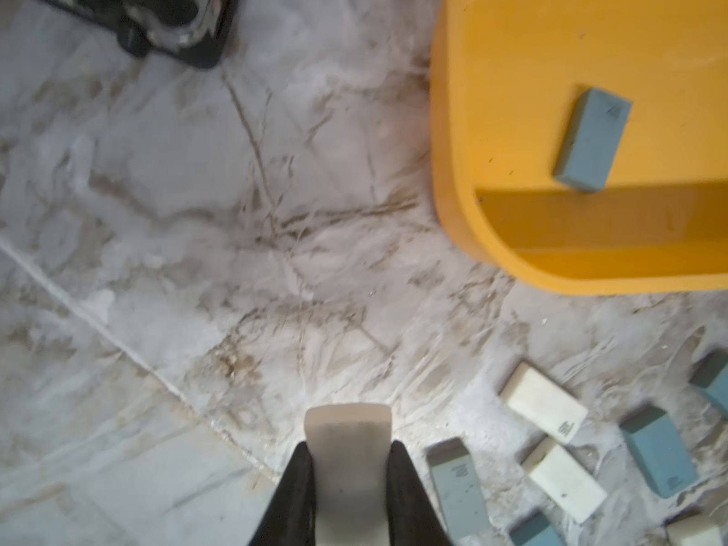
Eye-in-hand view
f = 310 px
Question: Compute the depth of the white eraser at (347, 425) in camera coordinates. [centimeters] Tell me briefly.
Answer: About 8.9 cm from the camera.

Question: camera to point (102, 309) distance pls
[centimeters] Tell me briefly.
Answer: 16.6 cm.

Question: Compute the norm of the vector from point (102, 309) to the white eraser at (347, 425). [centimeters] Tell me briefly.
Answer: They're about 16.4 cm apart.

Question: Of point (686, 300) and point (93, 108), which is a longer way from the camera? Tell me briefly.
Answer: Point (686, 300) is the farther one.

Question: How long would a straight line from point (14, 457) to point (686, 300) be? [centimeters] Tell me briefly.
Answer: ~40.2 cm

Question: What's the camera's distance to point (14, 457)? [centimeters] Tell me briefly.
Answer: About 16.7 cm from the camera.

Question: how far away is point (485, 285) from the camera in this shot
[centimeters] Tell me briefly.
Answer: I'd estimate 17.9 cm.

